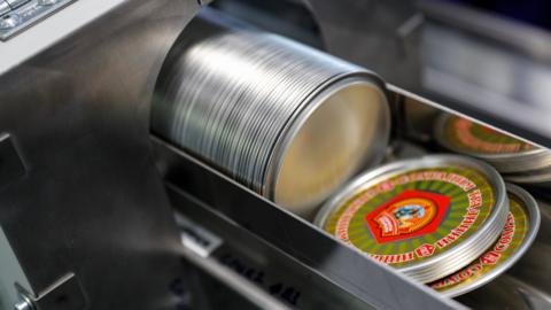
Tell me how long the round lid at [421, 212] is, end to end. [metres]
I'd say 0.100 m.
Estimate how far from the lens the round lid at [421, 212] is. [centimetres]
I'd estimate 66.9 cm.
